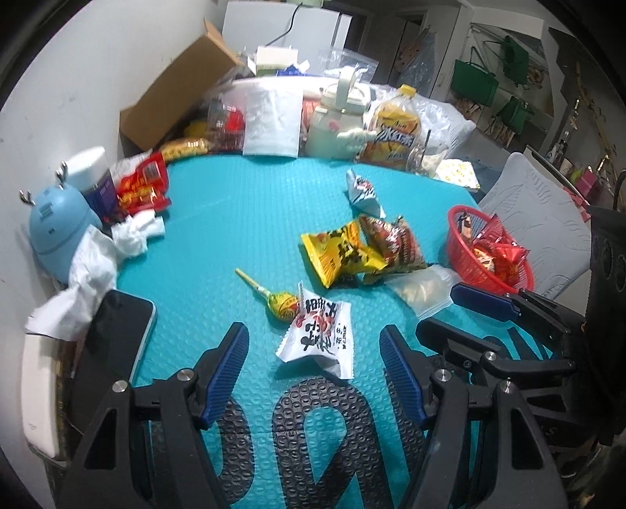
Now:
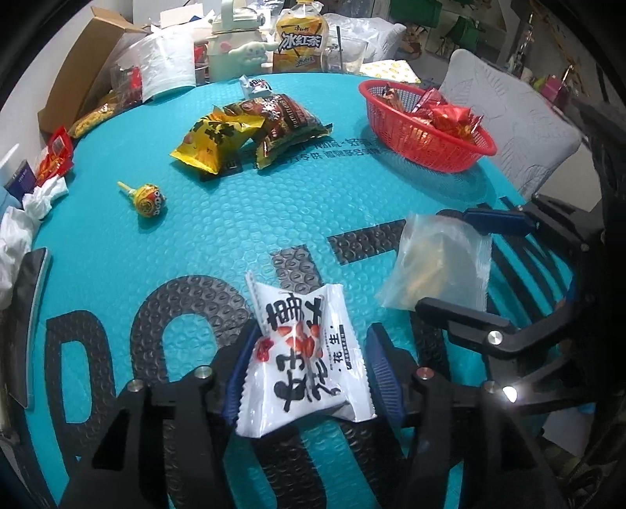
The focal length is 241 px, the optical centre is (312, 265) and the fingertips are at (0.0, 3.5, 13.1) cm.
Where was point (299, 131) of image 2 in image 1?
[405, 265]
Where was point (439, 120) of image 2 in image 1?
[498, 258]
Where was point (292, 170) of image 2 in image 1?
[390, 292]
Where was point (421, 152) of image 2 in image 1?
[479, 285]
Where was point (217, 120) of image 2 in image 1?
[352, 243]
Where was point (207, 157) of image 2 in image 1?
[328, 266]
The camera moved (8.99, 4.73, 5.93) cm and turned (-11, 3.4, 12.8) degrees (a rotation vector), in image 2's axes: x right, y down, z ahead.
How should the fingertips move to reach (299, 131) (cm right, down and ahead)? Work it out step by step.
Match in image 1: (405, 265)
Lens distortion: too large to triangulate
Depth by eye ~ 19.4 cm
Right of the camera ~ -1.2 cm
Down from the camera ~ -12.1 cm
From the fingertips = (right, down, depth) - fingertips = (-1.2, -12.1, 19.4) - (0.0, 3.5, 13.1) = (-1.2, -15.6, 6.3) cm
Between the fingers? no
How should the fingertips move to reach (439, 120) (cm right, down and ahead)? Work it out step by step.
Match in image 1: (498, 258)
Lens distortion: too large to triangulate
Depth by eye ~ 20.9 cm
Right of the camera ~ 14.4 cm
Down from the camera ~ -16.4 cm
From the fingertips = (right, down, depth) - fingertips = (14.4, -16.4, 20.9) - (0.0, 3.5, 13.1) = (14.4, -19.9, 7.8) cm
Between the fingers? no
